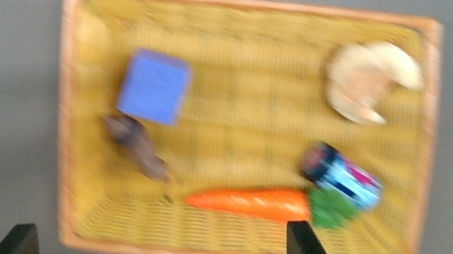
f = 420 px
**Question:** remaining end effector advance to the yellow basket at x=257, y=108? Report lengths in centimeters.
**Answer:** 34.0 centimeters

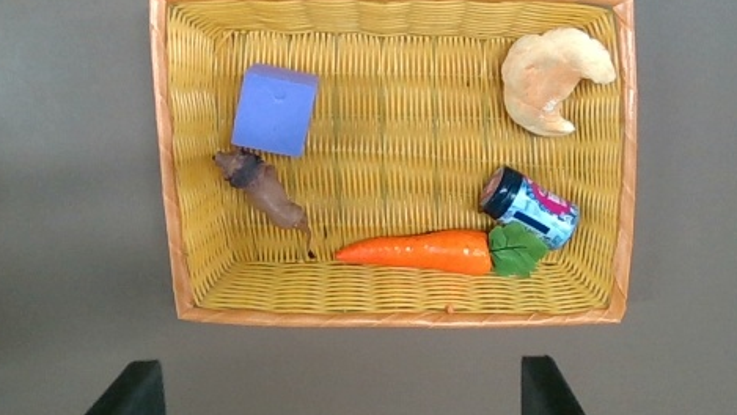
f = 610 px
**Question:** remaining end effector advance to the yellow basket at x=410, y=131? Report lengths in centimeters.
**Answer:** 40.4 centimeters

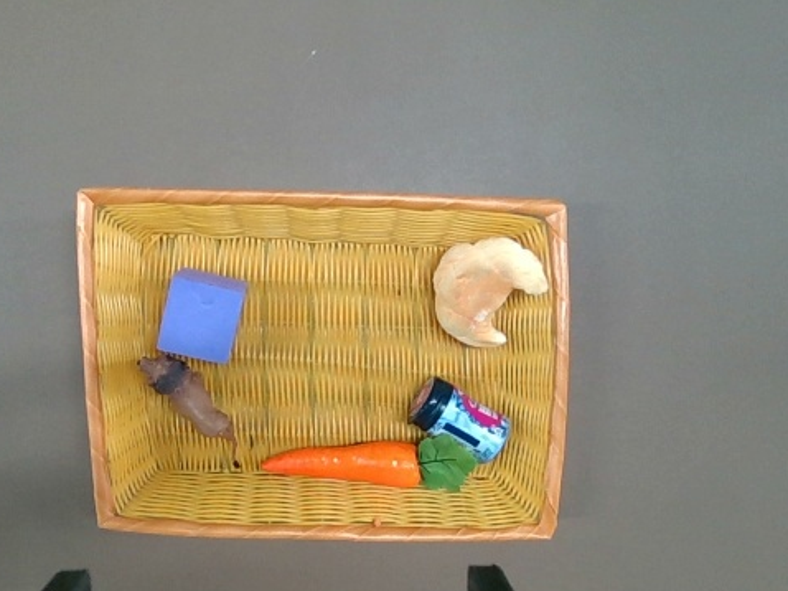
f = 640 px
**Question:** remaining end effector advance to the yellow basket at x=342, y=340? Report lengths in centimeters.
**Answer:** 41.9 centimeters

